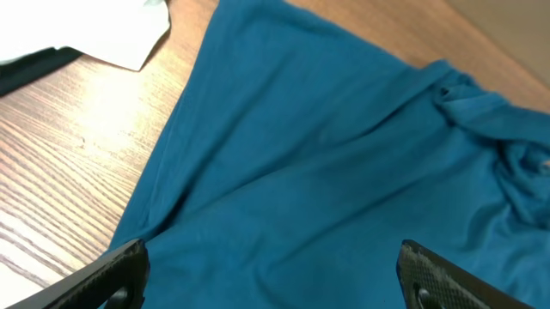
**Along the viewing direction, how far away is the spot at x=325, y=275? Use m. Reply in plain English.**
From the viewpoint of this photo, the spot at x=325, y=275 is 0.327 m away.

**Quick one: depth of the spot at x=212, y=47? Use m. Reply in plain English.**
Seen from the camera, the spot at x=212, y=47 lies at a depth of 0.337 m.

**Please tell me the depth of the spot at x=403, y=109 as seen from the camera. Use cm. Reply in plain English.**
The spot at x=403, y=109 has a depth from the camera of 38.9 cm.

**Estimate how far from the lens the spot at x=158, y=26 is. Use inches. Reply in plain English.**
The depth of the spot at x=158, y=26 is 12.5 in.

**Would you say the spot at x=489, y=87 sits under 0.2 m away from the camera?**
no

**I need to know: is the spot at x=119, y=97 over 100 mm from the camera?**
yes

